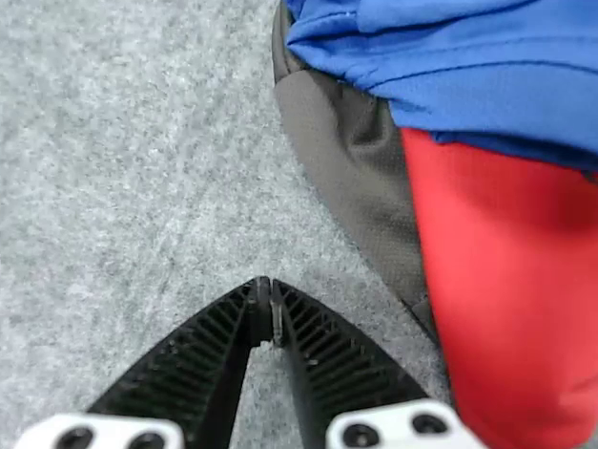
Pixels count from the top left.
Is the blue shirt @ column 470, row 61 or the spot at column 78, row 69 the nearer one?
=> the blue shirt @ column 470, row 61
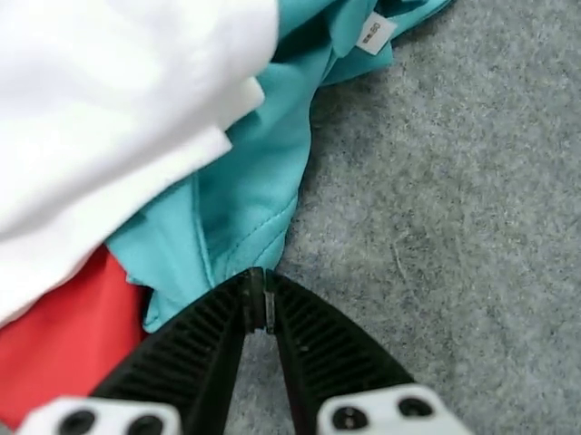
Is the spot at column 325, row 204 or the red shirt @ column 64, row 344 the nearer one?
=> the red shirt @ column 64, row 344
